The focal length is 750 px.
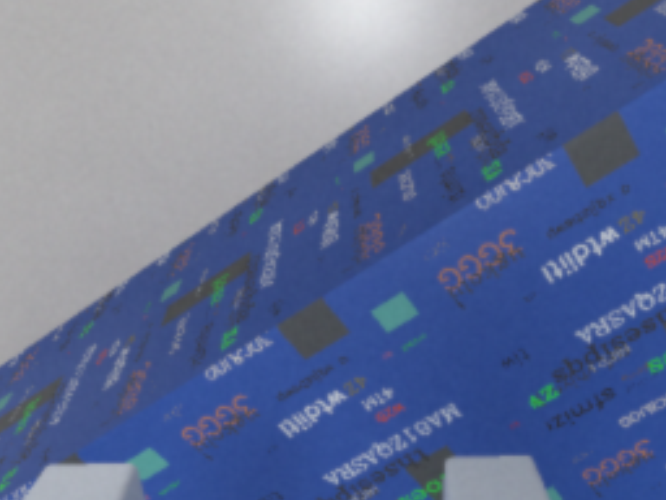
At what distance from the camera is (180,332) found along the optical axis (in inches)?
6.14

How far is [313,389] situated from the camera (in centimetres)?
13.4

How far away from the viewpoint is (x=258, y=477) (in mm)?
143

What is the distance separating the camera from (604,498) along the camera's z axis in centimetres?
14.6

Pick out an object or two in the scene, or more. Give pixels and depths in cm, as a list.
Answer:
- box (550,303): 12.6 cm

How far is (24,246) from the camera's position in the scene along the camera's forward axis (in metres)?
0.213

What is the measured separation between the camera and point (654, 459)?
14.2 centimetres
